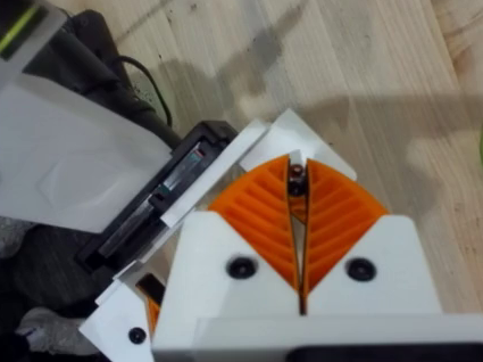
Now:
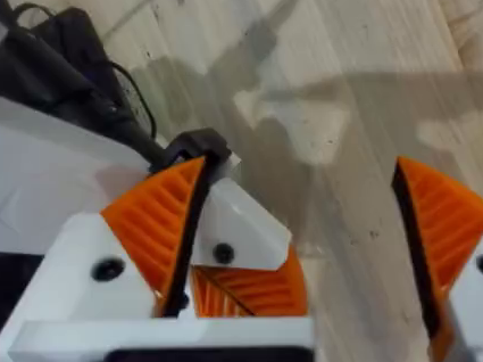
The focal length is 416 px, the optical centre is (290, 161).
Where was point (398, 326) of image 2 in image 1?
hidden
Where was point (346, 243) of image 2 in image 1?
hidden
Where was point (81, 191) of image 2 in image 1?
[110, 169]
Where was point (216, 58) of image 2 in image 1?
[225, 62]
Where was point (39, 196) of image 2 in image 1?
[74, 170]
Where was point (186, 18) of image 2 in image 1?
[198, 24]
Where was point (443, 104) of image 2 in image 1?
[438, 111]
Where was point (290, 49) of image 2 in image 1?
[295, 56]
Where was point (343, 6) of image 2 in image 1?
[346, 17]
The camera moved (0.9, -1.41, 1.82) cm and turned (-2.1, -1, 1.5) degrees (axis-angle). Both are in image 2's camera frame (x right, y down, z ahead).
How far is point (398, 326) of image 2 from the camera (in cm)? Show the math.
Same point in image 1: hidden, so can't triangulate
Depth by eye: about 38.5 cm
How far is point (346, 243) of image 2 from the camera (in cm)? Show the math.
Same point in image 1: hidden, so can't triangulate
Depth by eye: about 38.0 cm
